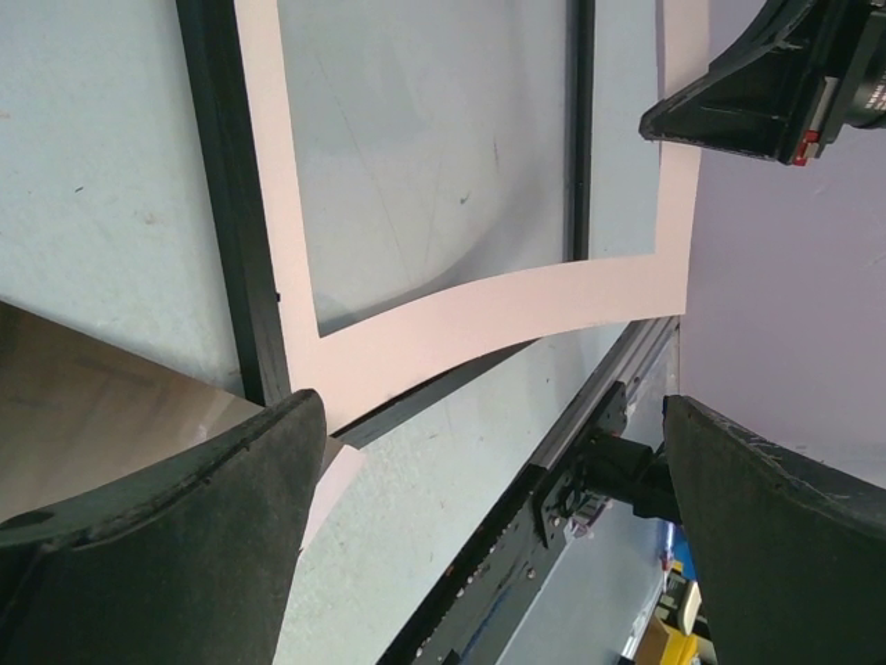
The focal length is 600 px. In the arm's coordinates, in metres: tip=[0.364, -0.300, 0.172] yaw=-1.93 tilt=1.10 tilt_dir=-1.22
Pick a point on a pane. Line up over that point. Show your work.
Pane: at (425, 76)
Going straight down, the gripper lands at: (153, 323)
Gap right in the image ≈ 0.167 m
Gap up in the image ≈ 0.110 m
Image right, in the arm's axes = (cos(yaw), sin(yaw)) = (cos(-1.93), sin(-1.93)) = (-0.352, -0.936)
Image up, in the arm's axes = (-sin(yaw), cos(yaw)) = (0.936, -0.352)
Move = gap right × image right + gap up × image up = 0.167 × (-0.352, -0.936) + 0.110 × (0.936, -0.352) = (0.044, -0.195) m
New position = tip + move = (0.364, -0.300) + (0.044, -0.195) = (0.408, -0.495) m
Length of the move = √(0.044² + (-0.195)²) = 0.200 m
Lined up to begin with (within 0.02 m)? 0.200 ≥ 0.02, so no
